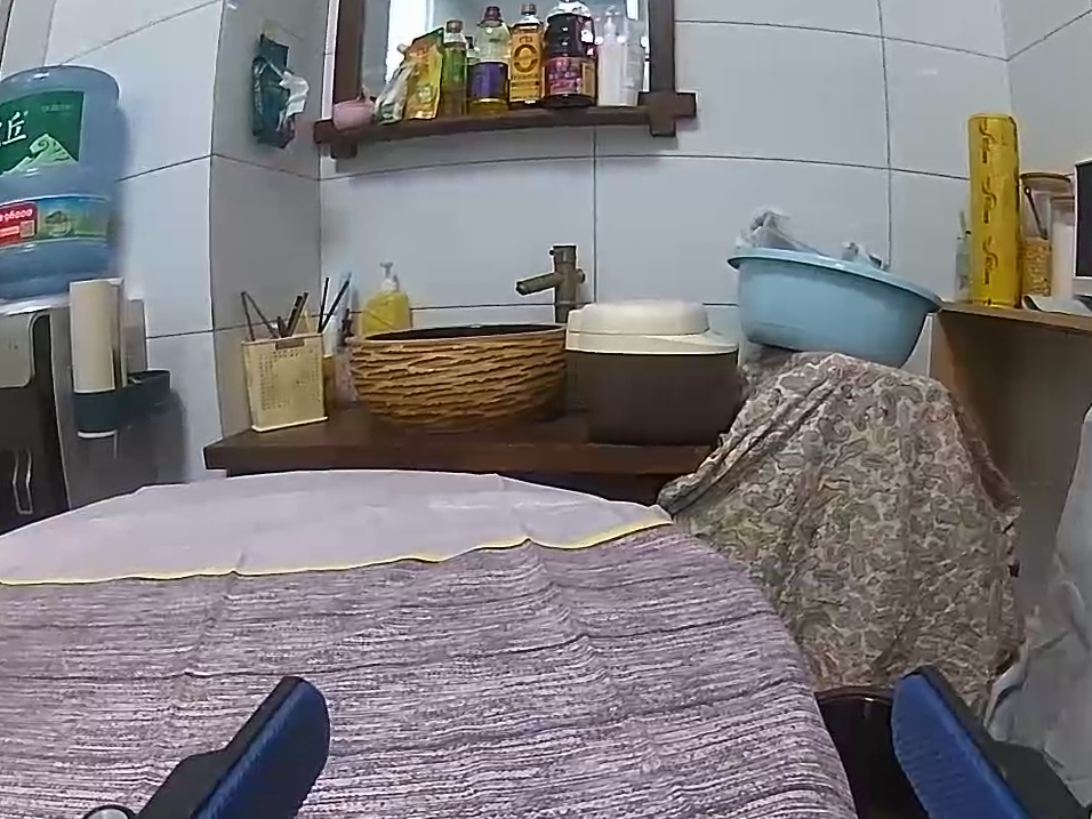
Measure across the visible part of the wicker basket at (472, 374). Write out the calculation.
Physical span ≈ 14.1 cm
Edges: (456, 328), (461, 426)
Span in the image = √((461 - 456)² + (426 - 328)²) = 98 px
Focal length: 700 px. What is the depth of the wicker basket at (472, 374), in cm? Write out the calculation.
Distance from the camera = focal length × physical span / span in the image = 700 × 14.1 / 98 = 100.7 cm
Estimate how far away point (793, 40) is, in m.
1.16
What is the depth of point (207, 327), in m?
0.99
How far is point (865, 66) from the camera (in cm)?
116.5
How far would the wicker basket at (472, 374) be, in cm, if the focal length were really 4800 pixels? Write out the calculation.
Distance from the camera = focal length × physical span / span in the image = 4800 × 14.1 / 98 = 690.6 cm
